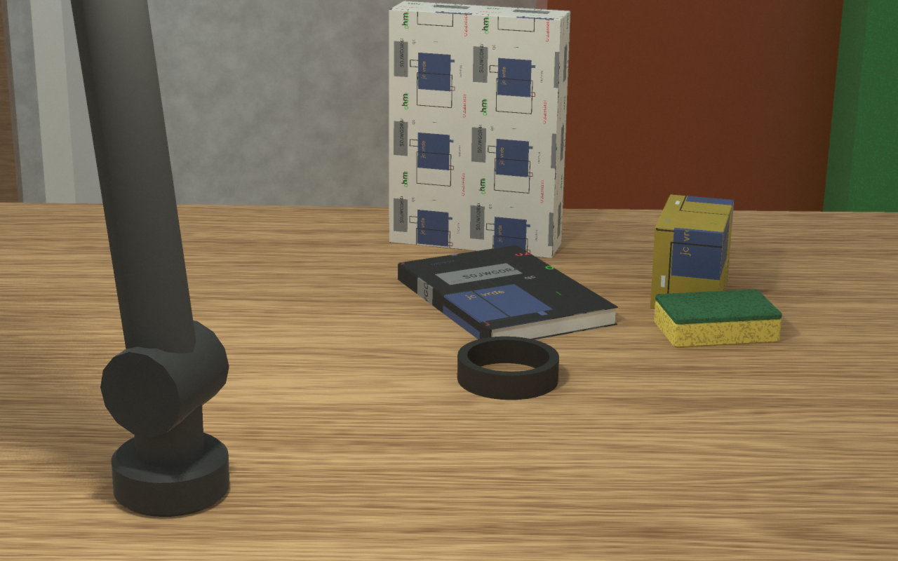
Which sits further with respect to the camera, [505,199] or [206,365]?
[505,199]

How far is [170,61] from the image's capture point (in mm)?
4138

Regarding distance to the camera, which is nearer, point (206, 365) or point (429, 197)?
point (206, 365)

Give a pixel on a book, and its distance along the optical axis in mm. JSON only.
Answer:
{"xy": [506, 294], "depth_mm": 1618}

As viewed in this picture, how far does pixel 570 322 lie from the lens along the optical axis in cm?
157.0

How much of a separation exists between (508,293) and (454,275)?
7.6 cm

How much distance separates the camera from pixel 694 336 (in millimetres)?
1536

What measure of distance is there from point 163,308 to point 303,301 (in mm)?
480

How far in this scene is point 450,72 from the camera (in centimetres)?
174.4

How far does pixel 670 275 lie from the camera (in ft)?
5.32

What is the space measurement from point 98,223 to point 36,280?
202 mm

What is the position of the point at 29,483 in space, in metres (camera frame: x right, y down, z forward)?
(-0.335, 0.162, 1.254)

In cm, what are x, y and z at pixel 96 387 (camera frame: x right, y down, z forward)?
(-32.1, 9.7, 143.2)

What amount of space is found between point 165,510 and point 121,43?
35.4 cm

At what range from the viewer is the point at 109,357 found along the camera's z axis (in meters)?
1.50

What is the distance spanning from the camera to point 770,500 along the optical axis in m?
1.24

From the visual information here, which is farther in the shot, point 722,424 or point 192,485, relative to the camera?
point 722,424

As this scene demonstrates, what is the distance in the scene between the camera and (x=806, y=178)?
3.76 m
